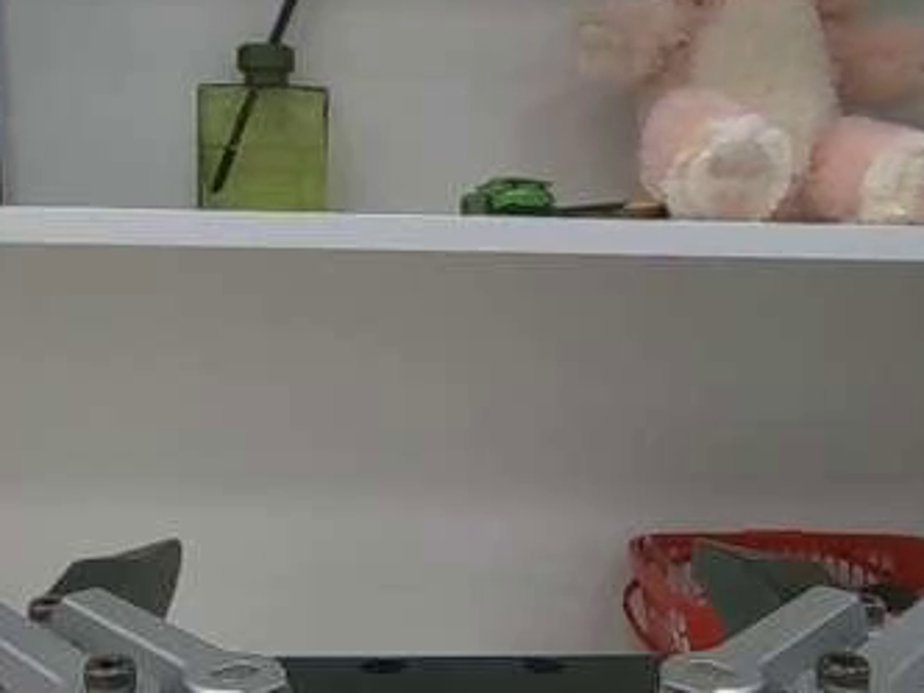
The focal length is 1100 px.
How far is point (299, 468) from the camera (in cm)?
80.3
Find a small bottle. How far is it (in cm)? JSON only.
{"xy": [263, 126], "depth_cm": 74.6}
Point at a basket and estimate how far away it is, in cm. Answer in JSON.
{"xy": [672, 616], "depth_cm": 68.0}
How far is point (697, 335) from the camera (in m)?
0.81
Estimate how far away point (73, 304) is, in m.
0.79
